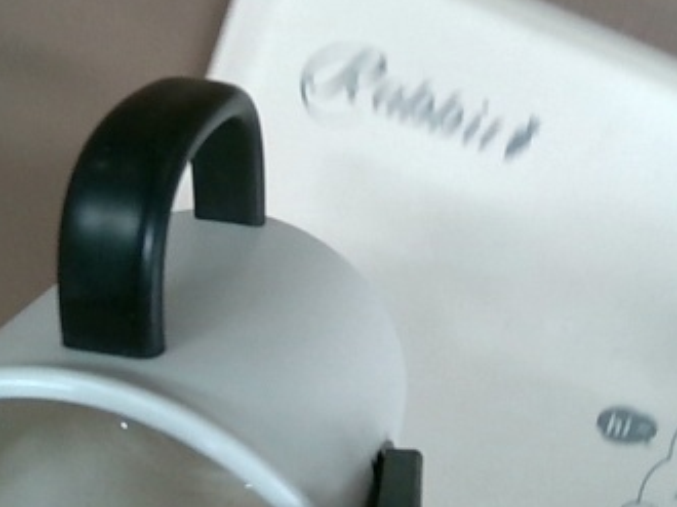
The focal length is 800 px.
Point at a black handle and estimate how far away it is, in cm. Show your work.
Position in the image: (183, 122)
Edge pixels: (161, 81), (161, 352)
Size in the image = 352 - 81 = 271 px
Actual size ~ 4.3 cm
Distance from the camera = focal length * actual size / size in the image = 800 * 4.3 / 271 = 12.7 cm
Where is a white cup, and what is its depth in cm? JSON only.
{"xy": [132, 446], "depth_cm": 20.4}
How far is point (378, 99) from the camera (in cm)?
27.9
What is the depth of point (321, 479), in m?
0.13
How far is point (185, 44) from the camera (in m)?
0.27
